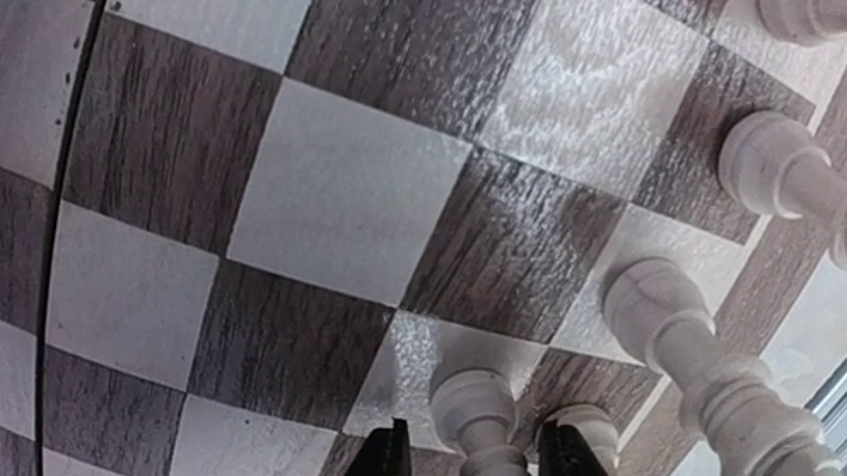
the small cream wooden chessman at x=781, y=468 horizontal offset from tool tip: right 0.039 m
